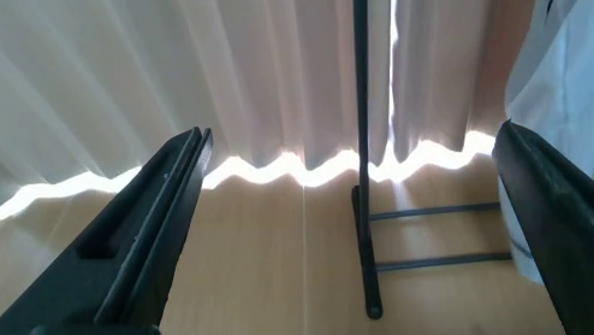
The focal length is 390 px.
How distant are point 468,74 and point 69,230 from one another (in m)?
1.306

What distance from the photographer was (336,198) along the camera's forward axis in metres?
1.204

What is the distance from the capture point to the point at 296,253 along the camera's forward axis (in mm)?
1113

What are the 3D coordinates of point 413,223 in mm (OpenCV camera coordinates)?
(332, 158, 1109)

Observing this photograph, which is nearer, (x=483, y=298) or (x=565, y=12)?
(x=565, y=12)

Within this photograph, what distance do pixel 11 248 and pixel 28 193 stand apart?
0.211 metres

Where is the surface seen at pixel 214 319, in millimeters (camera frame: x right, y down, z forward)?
(-211, 390, 1035)

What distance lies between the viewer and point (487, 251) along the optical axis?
1.016 metres

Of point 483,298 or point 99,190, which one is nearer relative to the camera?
point 483,298

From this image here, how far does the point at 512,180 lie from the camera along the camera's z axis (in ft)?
0.459

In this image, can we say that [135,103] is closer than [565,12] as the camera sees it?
No

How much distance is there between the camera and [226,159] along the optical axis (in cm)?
132.0

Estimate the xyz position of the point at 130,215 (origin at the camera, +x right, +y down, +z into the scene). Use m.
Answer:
(-0.044, 0.013, 0.108)

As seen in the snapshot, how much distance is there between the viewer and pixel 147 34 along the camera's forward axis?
0.940 metres

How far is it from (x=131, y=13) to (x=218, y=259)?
675mm

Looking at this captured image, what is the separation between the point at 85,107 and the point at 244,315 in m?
0.713

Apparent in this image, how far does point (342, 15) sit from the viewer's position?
3.049 feet

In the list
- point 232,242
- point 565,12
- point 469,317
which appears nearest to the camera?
point 565,12

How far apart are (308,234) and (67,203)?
0.852 meters

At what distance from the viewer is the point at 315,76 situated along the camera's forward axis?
40.76 inches

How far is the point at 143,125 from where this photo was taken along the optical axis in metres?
1.165

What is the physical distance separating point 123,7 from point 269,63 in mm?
359

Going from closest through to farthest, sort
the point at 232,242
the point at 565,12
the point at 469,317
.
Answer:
the point at 565,12 < the point at 469,317 < the point at 232,242
